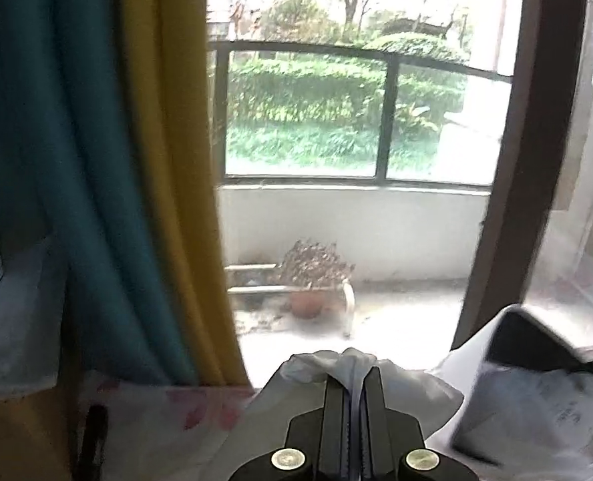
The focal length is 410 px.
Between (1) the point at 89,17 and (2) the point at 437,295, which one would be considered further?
(2) the point at 437,295

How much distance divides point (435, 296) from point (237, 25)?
1.557 metres

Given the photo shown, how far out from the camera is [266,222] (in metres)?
1.796

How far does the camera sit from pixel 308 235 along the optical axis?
1.847m

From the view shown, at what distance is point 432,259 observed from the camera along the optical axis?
200.5 centimetres

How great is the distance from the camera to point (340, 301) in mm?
1664

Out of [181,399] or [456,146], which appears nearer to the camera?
[181,399]

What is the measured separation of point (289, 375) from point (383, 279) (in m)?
1.923

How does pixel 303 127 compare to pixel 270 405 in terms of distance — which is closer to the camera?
pixel 270 405

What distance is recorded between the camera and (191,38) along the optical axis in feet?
0.680

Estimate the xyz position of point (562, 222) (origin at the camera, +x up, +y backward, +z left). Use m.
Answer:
(0.124, -1.939, -1.455)

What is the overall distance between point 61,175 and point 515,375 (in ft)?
1.486

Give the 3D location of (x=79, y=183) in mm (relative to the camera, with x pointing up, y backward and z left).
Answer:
(40, -248, 147)

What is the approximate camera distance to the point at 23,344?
0.706ft

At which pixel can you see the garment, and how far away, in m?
(350,361), 0.118 m

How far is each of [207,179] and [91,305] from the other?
0.152 metres

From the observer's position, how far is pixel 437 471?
0.213ft

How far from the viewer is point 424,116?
182.1 centimetres
